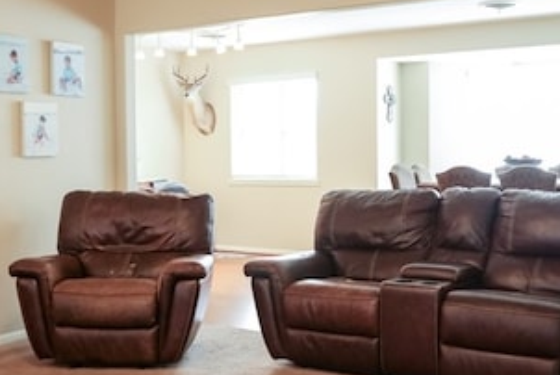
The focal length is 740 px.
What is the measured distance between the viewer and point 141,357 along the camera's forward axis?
4.07 metres

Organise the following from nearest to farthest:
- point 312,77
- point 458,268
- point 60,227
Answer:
point 458,268
point 60,227
point 312,77

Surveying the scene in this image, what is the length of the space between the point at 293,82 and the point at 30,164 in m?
4.29

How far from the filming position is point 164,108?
29.7ft

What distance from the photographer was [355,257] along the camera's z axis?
4.52 meters

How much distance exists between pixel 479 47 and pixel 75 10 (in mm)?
4156

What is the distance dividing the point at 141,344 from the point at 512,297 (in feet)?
6.43

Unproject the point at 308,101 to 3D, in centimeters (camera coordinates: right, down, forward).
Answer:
(34, -101, 868)

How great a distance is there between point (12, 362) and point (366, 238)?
2.21m

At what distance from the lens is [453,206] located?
4.35 m

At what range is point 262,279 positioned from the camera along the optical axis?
165 inches

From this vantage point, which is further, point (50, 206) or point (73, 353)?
point (50, 206)

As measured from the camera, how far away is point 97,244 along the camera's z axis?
4.69 metres

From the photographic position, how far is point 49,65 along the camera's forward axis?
16.8 feet

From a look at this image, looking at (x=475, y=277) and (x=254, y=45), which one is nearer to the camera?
(x=475, y=277)

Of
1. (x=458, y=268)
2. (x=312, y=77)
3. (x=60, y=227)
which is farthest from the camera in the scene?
(x=312, y=77)

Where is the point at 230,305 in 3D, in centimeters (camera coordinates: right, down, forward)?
(-39, 93, 588)

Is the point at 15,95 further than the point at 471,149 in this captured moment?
No

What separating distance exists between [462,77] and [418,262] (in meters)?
5.38

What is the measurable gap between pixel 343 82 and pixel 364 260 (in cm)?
415

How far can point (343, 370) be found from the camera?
3997 mm

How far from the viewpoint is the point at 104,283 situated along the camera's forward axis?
13.7 feet

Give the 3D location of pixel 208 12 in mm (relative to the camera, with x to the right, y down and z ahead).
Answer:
(-501, -1228, 5190)
